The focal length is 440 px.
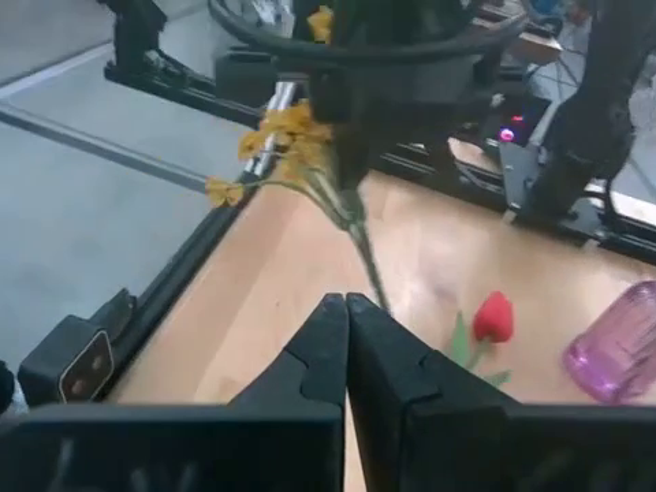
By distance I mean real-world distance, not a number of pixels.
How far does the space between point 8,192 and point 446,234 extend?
160.1cm

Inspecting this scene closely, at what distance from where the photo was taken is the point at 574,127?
0.51 m

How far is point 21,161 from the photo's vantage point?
5.360 feet

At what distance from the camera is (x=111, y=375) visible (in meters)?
0.29

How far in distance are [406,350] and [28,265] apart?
4.953 ft

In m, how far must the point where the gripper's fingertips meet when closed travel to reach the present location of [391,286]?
0.33

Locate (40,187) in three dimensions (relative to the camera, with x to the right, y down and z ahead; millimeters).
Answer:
(-1046, -211, 1547)

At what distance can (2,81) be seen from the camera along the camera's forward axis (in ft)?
6.67

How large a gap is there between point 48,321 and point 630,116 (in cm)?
131.4

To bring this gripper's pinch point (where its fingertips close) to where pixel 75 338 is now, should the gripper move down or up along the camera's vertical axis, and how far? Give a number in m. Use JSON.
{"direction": "down", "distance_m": 0.035}

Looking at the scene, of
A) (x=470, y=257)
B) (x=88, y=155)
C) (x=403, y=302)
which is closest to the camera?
(x=403, y=302)

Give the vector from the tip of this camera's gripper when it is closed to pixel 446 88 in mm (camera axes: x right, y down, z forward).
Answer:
(48, -88, 91)

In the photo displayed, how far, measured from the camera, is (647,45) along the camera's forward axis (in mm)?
413

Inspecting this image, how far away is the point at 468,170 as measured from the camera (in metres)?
0.61

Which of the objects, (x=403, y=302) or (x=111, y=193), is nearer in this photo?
(x=403, y=302)

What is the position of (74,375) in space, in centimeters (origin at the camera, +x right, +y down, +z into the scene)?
(-14.1, 7.2, 23.9)

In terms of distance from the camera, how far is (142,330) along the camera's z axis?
0.32 meters

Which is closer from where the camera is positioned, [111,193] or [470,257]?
[470,257]

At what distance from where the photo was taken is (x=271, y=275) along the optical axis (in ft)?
1.32

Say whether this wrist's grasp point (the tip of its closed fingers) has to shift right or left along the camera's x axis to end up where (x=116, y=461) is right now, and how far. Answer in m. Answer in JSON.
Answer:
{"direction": "left", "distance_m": 0.021}

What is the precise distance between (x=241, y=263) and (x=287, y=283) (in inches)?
1.86

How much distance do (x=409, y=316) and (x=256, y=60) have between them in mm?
269

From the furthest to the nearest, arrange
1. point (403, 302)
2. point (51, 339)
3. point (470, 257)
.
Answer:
point (470, 257) > point (403, 302) > point (51, 339)

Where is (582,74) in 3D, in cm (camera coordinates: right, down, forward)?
(26.6, -18.0, 47.6)

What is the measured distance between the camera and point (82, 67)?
2339 millimetres

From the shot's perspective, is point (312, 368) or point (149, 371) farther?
point (149, 371)

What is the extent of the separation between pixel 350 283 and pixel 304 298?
0.05m
